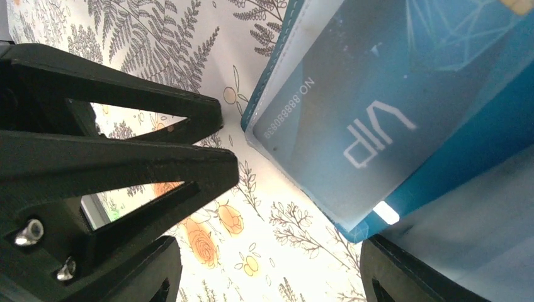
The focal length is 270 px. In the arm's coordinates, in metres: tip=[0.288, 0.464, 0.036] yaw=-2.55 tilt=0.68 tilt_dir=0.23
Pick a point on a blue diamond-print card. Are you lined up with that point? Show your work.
Blue diamond-print card: pixel (409, 84)
Where the gripper would land if lowered straight down: (309, 223)
Gap right in the image ≈ 0.037 m
Gap up in the image ≈ 0.055 m
Image right, in the arm's axes = (cos(yaw), sin(yaw)) = (cos(-2.55), sin(-2.55)) = (-0.830, -0.558)
Image up, in the arm's axes = (-sin(yaw), cos(yaw)) = (0.558, -0.830)
Move = gap right × image right + gap up × image up = 0.037 × (-0.830, -0.558) + 0.055 × (0.558, -0.830) = (0.000, -0.066) m
New position = tip + move = (0.288, 0.464) + (0.000, -0.066) = (0.288, 0.398) m
Distance to move = √(0.000² + (-0.066)²) = 0.066 m
Lined up (within 0.02 m)? 0.066 ≥ 0.02, so no
